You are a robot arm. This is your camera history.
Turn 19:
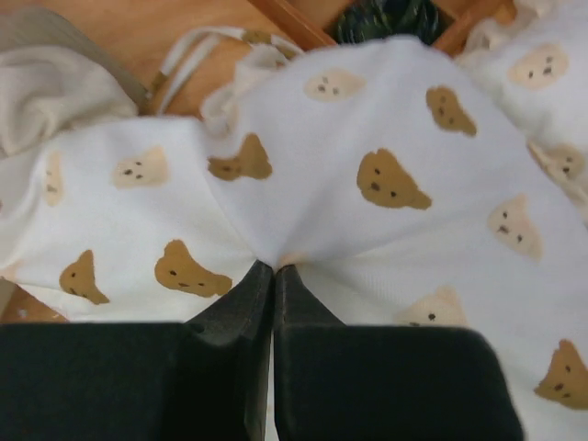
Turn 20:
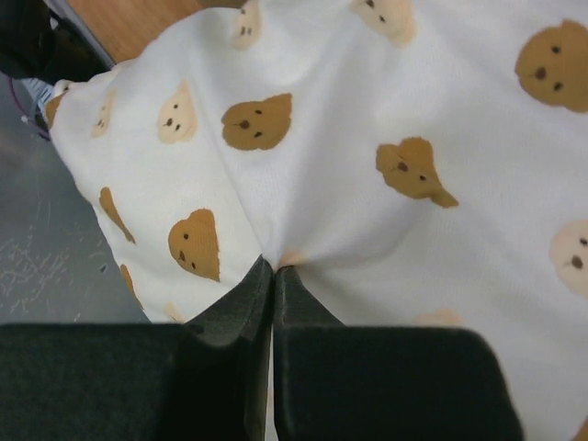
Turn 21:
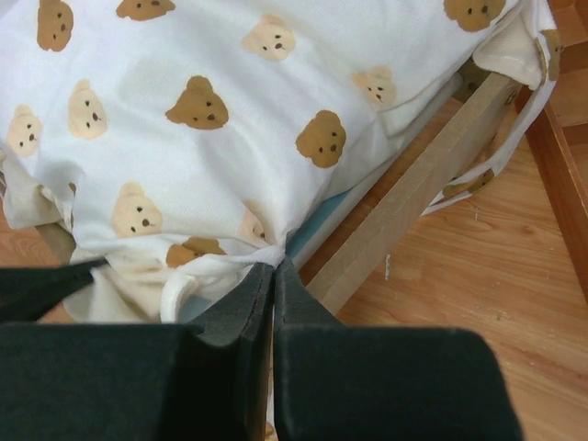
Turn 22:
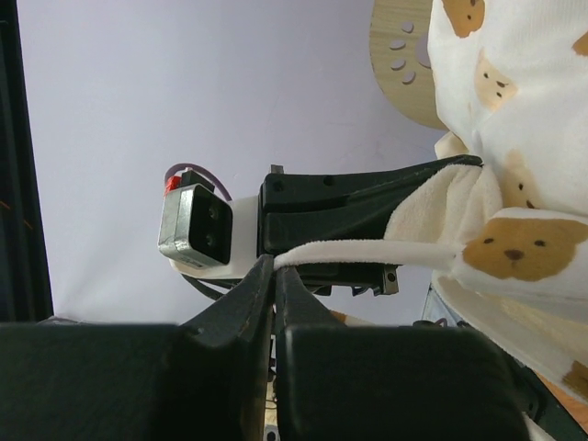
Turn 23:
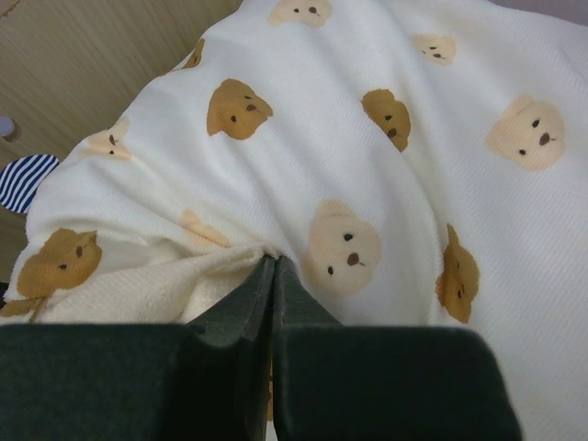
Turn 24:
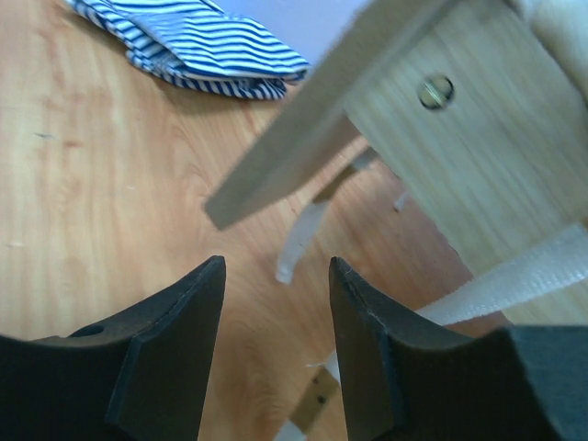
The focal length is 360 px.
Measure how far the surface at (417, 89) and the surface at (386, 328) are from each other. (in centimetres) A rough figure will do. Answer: Approx. 7 centimetres
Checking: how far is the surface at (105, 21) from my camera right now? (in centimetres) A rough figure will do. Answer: Approx. 30 centimetres
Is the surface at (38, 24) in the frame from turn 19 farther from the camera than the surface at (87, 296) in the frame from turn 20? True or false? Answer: False
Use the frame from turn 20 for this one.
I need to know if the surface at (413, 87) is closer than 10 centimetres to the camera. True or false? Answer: False
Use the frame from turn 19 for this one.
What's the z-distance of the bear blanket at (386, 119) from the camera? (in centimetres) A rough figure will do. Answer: Approx. 17 centimetres
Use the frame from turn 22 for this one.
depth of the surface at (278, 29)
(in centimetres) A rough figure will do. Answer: Approx. 70 centimetres
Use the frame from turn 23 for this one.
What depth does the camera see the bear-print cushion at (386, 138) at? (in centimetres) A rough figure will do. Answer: Approx. 16 centimetres
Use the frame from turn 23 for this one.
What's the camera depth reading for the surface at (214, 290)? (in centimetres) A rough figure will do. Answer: Approx. 14 centimetres
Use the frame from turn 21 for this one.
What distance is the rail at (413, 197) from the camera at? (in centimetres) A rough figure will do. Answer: Approx. 24 centimetres
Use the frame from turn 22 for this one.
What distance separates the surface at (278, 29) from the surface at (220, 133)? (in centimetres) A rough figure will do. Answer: Approx. 24 centimetres
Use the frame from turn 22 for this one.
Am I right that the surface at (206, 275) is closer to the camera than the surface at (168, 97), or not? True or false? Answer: True
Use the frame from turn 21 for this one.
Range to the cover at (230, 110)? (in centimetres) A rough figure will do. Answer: Approx. 22 centimetres
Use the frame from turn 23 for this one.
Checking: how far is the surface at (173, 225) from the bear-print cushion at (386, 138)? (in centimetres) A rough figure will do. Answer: Approx. 10 centimetres
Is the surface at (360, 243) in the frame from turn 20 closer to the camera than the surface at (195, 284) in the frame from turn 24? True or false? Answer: False
